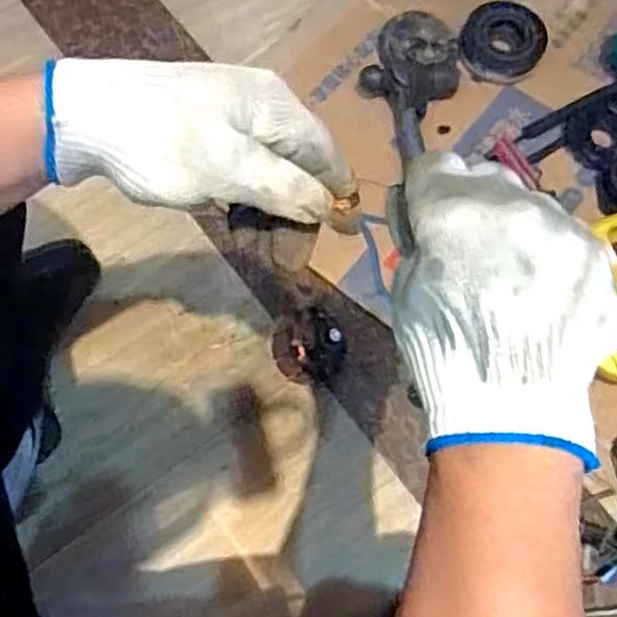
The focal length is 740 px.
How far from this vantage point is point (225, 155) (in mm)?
322

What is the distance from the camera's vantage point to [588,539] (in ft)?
2.473

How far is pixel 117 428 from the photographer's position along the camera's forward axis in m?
0.783

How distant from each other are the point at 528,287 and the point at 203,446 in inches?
21.87

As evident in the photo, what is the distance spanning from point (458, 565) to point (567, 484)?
5.1 cm

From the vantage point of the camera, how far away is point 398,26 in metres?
0.970

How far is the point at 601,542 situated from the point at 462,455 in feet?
1.815

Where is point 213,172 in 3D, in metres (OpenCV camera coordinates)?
(-0.042, -0.059, 0.325)

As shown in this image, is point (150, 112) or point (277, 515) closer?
point (150, 112)

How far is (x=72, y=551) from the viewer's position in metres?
0.732

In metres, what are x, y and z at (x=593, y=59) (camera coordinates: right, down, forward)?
(0.375, -0.329, 0.989)

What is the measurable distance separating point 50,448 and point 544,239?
0.624 m

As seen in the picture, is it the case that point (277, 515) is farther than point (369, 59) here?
No

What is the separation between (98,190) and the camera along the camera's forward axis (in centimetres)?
87.9

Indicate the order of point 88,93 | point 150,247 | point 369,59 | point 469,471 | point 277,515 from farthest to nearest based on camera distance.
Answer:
point 369,59
point 150,247
point 277,515
point 88,93
point 469,471

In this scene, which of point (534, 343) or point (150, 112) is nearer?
point (534, 343)

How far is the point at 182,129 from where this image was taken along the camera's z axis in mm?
318

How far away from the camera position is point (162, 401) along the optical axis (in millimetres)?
795

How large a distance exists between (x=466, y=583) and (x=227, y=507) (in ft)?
1.734

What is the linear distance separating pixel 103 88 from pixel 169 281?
0.536 meters

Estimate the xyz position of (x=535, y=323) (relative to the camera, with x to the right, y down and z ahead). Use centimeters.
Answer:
(8.6, 0.6, 28.6)

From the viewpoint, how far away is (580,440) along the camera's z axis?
0.928 feet

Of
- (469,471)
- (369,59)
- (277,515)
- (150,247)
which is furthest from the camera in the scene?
(369,59)
